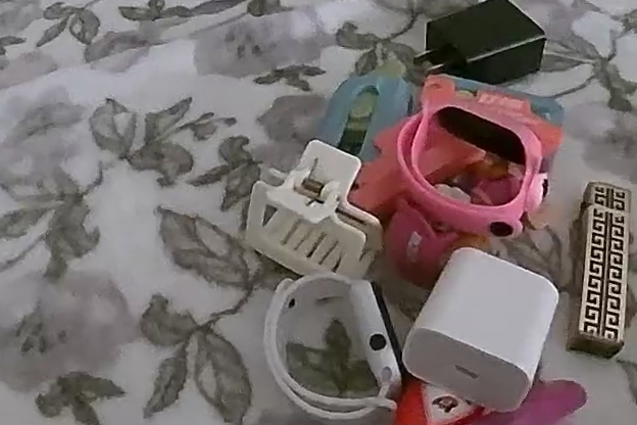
With a dark bar growing down from the image's top, would the white watch at x=366, y=316 stay uncovered longer than the pink watch at x=480, y=127?
yes
Of the pink watch at x=480, y=127 or the white watch at x=366, y=316, which one would someone be wrong to call the one on the left in this photo?
the pink watch
To crop this photo so the white watch at x=366, y=316 stays in but the pink watch at x=480, y=127 is cut off, which side should I trim from, left or right?
right
